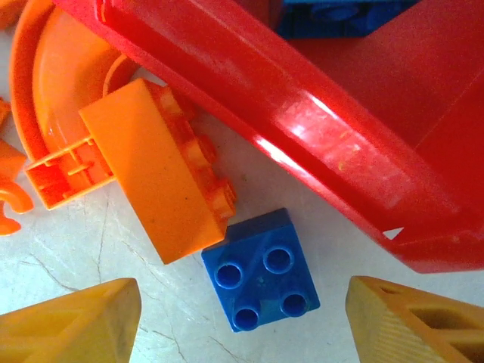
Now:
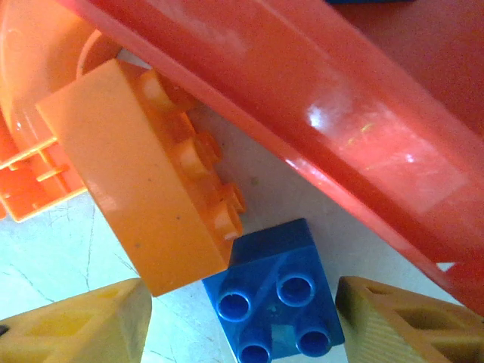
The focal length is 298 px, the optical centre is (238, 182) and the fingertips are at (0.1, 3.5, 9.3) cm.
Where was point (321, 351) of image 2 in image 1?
[300, 312]
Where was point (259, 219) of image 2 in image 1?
[249, 210]
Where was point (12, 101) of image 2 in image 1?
[47, 112]
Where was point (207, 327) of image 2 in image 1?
[204, 307]
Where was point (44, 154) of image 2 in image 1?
[74, 153]
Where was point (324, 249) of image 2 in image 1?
[305, 236]
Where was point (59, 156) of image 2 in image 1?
[85, 155]
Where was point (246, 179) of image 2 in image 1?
[237, 176]
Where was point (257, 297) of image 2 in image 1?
[247, 269]
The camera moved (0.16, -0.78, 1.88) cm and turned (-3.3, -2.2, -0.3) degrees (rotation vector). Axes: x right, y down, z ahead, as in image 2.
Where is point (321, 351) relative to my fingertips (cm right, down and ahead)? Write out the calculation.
Same point in image 1: (300, 312)
Lens distortion: small
Corrected for the turn = (300, 312) rotated by (3.3, 2.2, 0.3) degrees = (310, 293)
Shift in y = 293 - 351 = -58 px
Pixels from centre = 293 - 182 = 111 px
Depth = (focal length * move down - pixels from centre * move ahead) / shift = (298 * (-0.78) - 111 * 1.88) / (-58) = (-232.44 - 208.68) / (-58) = -441.12 / (-58) = 7.6 cm
Right of the camera = (x - centre x) * depth / focal length = (321 - 238) * 7.6 / 298 = 2.1 cm
Down from the camera = (y - centre y) * depth / focal length = (351 - 182) * 7.6 / 298 = 4.3 cm
From the fingertips = (right, down, depth) - fingertips = (2.1, 4.3, 7.6) - (0.1, 3.5, 9.3) = (2.0, 0.8, -1.7) cm
Would the fingertips close on that exact spot? maybe
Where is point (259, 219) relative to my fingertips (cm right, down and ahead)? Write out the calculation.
Same point in image 1: (249, 210)
Lens distortion: small
Corrected for the turn = (249, 210) rotated by (3.3, 2.2, 0.3) degrees = (260, 193)
Shift in y = 193 - 219 = -26 px
Pixels from centre = 193 - 182 = 11 px
Depth = (focal length * move down - pixels from centre * move ahead) / shift = (298 * (-0.78) - 11 * 1.88) / (-26) = (-232.44 - 20.68) / (-26) = -253.12 / (-26) = 9.7 cm
Right of the camera = (x - centre x) * depth / focal length = (259 - 238) * 9.7 / 298 = 0.7 cm
Down from the camera = (y - centre y) * depth / focal length = (219 - 182) * 9.7 / 298 = 1.2 cm
From the fingertips = (right, down, depth) - fingertips = (0.7, 1.2, 9.7) - (0.1, 3.5, 9.3) = (0.6, -2.3, 0.4) cm
Would the fingertips close on that exact spot? no
